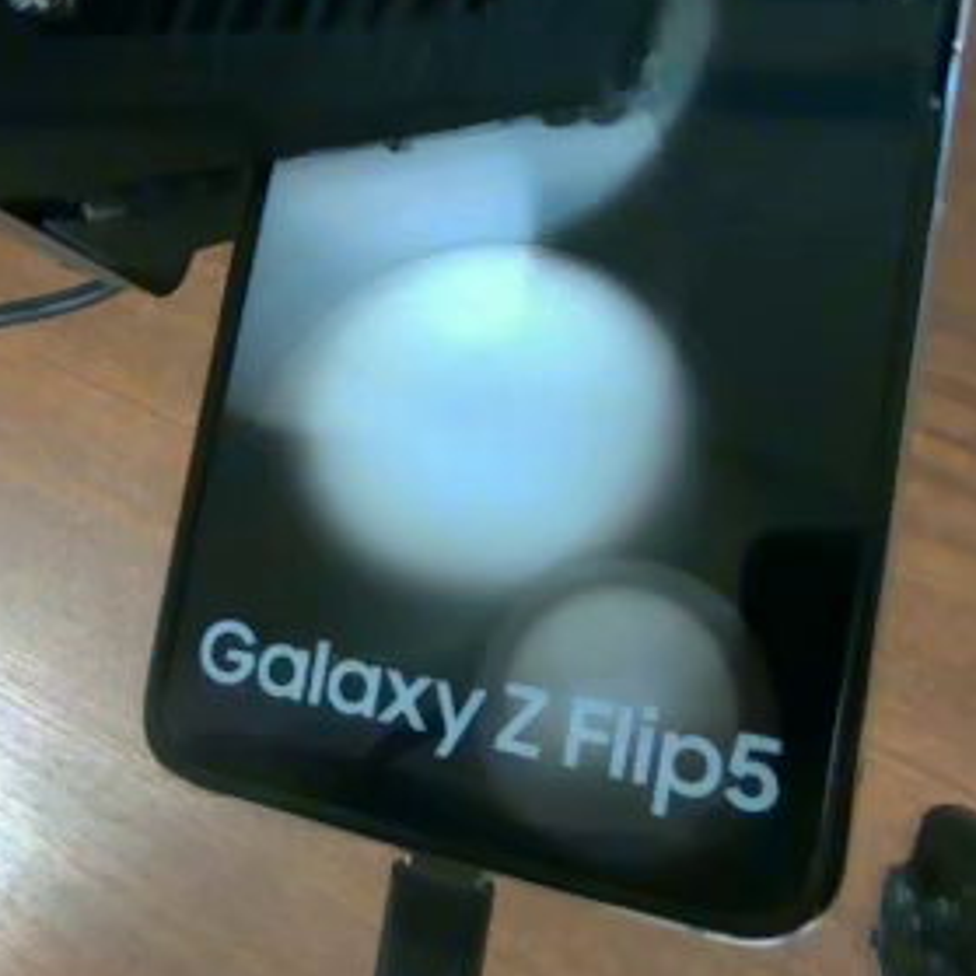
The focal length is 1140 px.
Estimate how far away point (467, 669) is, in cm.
11.0
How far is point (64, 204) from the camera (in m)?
0.142
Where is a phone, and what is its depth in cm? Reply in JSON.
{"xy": [519, 631], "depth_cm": 10.9}
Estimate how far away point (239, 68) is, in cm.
11.5
